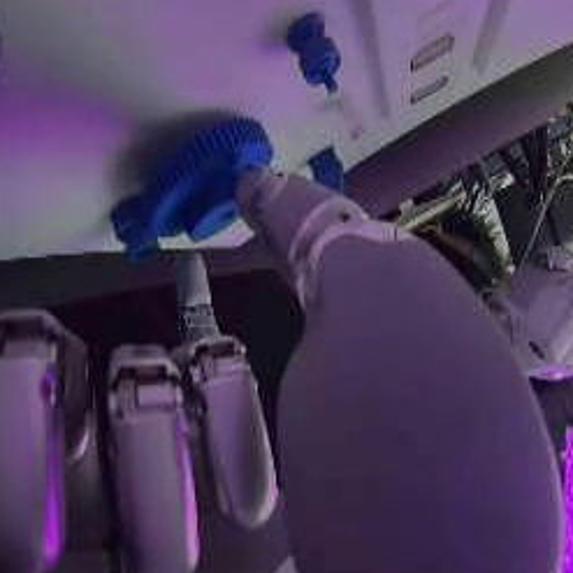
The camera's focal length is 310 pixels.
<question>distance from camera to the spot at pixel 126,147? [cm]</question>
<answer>about 10.4 cm</answer>
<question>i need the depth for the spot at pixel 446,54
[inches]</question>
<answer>about 5.1 in</answer>
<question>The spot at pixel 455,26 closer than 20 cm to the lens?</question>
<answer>yes</answer>
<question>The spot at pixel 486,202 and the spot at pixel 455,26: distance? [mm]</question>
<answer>about 1441 mm</answer>
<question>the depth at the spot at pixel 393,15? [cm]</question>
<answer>about 9.3 cm</answer>
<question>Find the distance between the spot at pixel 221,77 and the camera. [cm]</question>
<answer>about 10.0 cm</answer>
